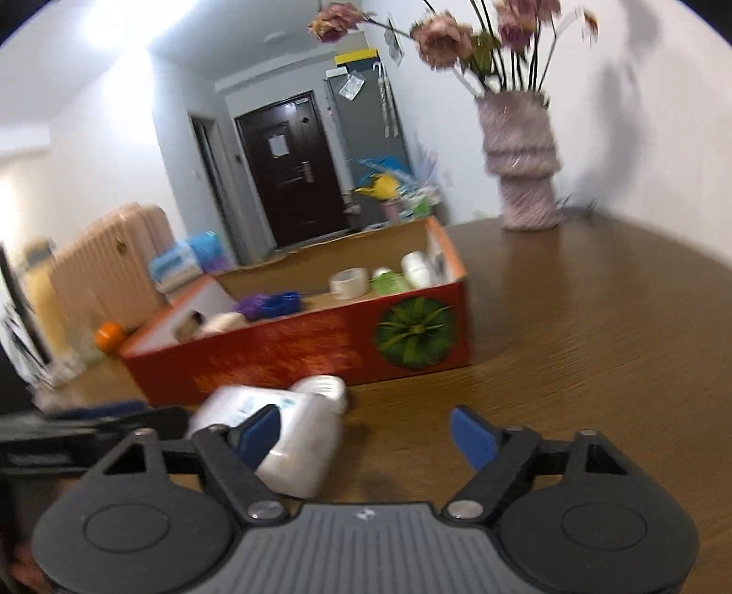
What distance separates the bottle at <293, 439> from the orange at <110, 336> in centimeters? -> The orange at <110, 336> lies at a distance from the bottle at <293, 439> of about 54.5 centimeters.
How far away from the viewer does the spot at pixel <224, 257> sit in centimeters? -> The camera's distance to the spot at pixel <224, 257> comes out to 64.6 centimeters.
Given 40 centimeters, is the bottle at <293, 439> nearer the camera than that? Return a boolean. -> True
